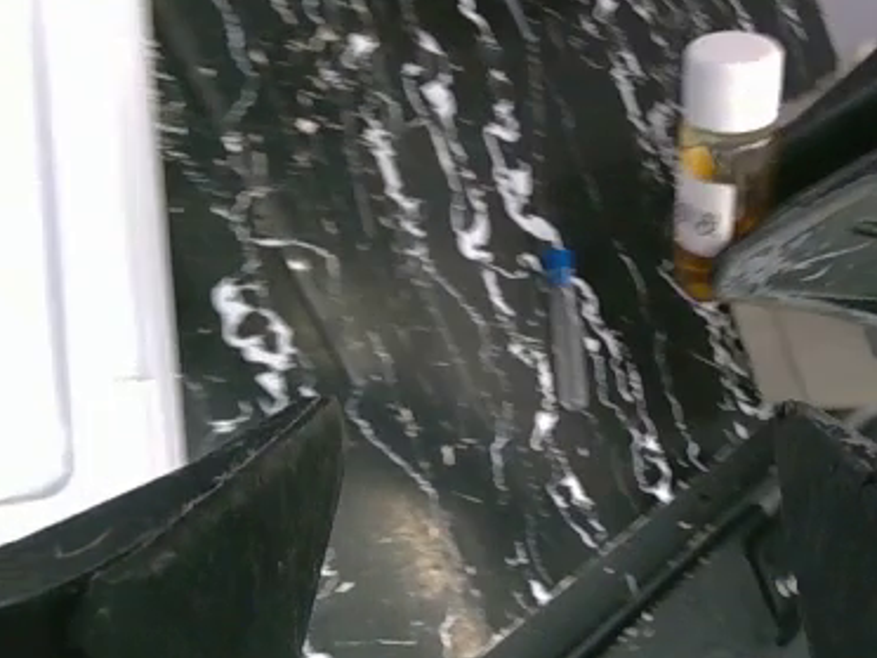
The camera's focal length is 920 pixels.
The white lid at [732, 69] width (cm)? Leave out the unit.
2.1
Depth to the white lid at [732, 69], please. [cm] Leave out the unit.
19.2
